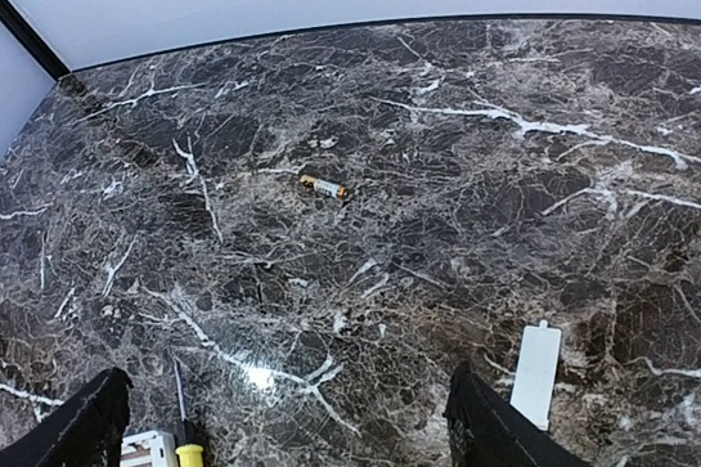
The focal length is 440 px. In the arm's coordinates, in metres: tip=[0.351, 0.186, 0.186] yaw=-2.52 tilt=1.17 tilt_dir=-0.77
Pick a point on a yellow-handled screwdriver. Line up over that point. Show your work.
Yellow-handled screwdriver: at (191, 452)
Spot straight below the gripper: (406, 444)
Gap right in the image ≈ -0.140 m
Gap up in the image ≈ -0.002 m
Image right, in the arm's axes = (cos(yaw), sin(yaw)) = (cos(-2.52), sin(-2.52)) = (-0.813, -0.582)
Image up, in the arm's axes = (-sin(yaw), cos(yaw)) = (0.582, -0.813)
Move = gap right × image right + gap up × image up = -0.140 × (-0.813, -0.582) + (-0.002) × (0.582, -0.813) = (0.113, 0.083) m
Target = tip + move = (0.351, 0.186) + (0.113, 0.083) = (0.464, 0.269) m
Distance to move = √(0.113² + 0.083²) = 0.140 m
Already lined up (within 0.02 m)? 0.140 ≥ 0.02, so no
